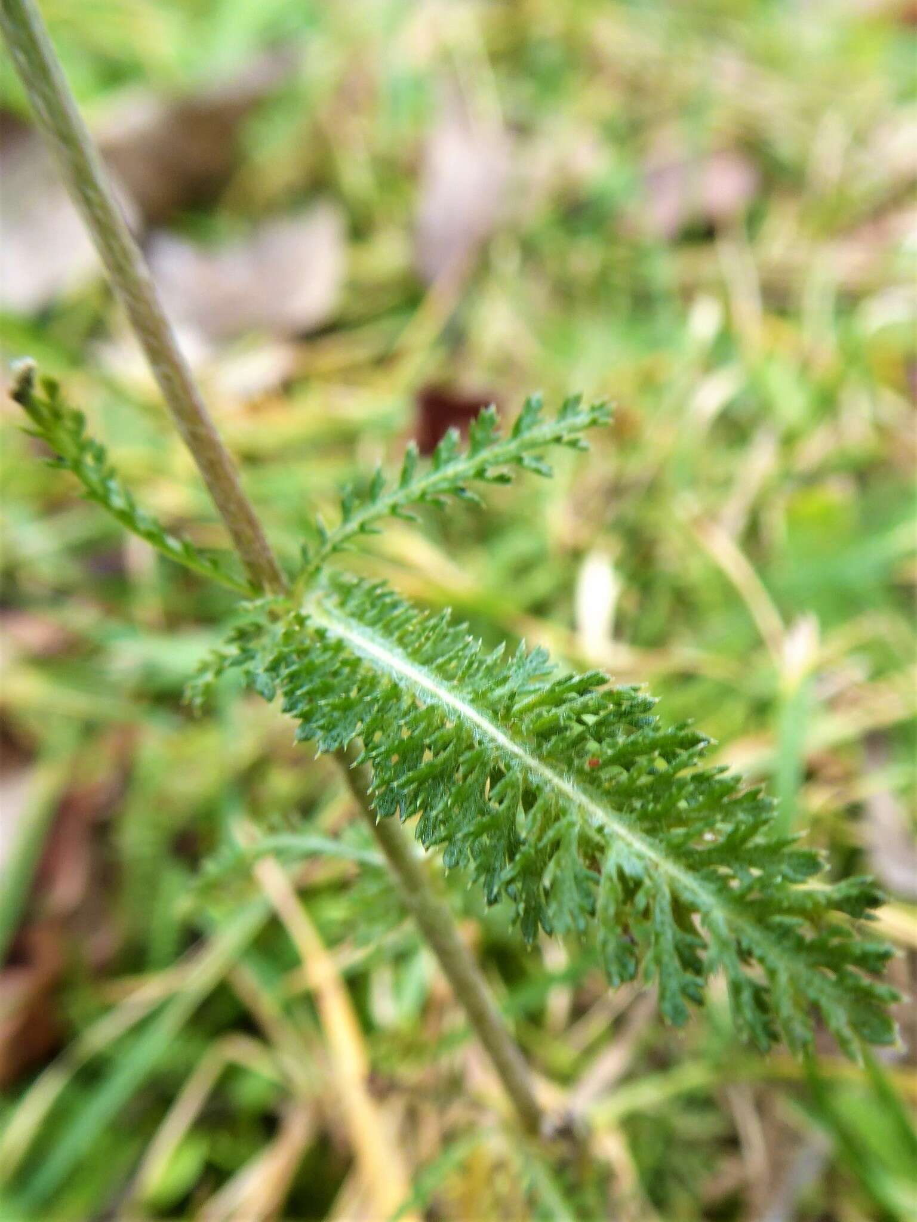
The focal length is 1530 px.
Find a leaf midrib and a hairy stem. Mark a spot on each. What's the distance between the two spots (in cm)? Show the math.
Leaf midrib: pixel (544, 774), depth ≈ 9.4 cm
Hairy stem: pixel (448, 950), depth ≈ 12.2 cm
Difference in the image plane ≈ 1.8 cm
Depth difference = 12.2 - 9.4 = 2.8 cm
Distance = sqrt(difference in the image plane^2 + depth difference^2) = sqrt(1.8^2 + 2.8^2) = 3.3 cm
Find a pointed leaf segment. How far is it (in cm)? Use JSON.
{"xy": [583, 814], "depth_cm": 9.3}
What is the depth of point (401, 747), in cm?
9.4
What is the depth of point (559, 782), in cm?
9.4
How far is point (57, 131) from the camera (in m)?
0.098
